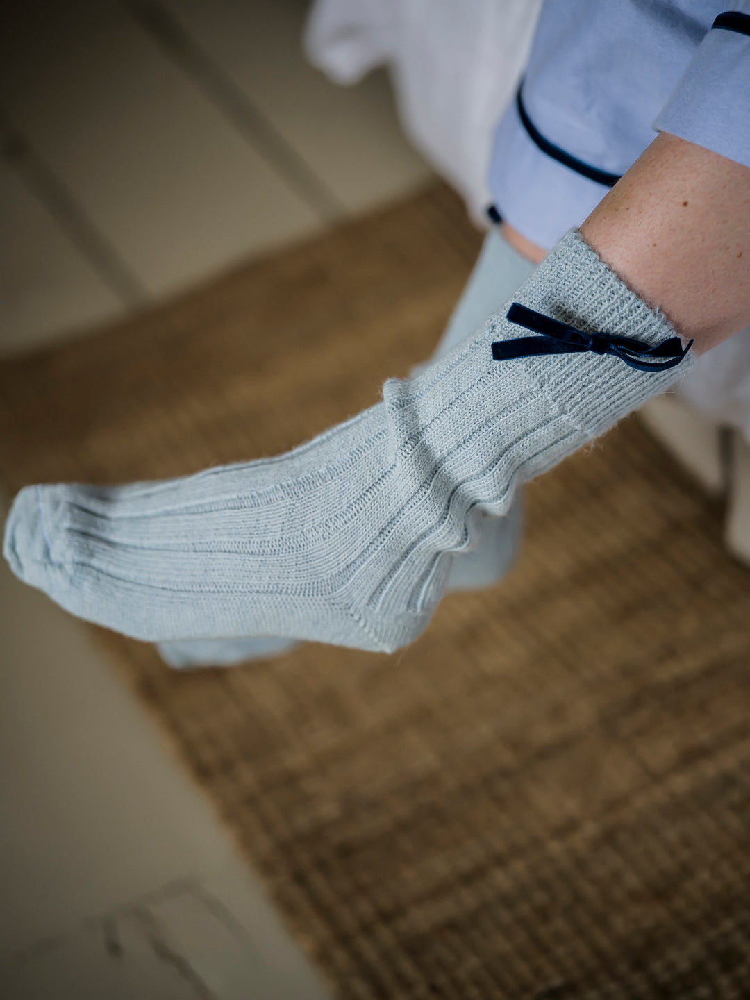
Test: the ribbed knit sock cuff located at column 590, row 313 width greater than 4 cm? Yes.
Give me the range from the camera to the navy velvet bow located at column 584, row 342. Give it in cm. 64.2 cm.
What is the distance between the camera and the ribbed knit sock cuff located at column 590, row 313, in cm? 64.6 cm.
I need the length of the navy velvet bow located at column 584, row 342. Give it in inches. 3.7 in.
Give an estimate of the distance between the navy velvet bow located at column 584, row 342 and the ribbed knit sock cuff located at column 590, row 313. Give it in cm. 1.6 cm.
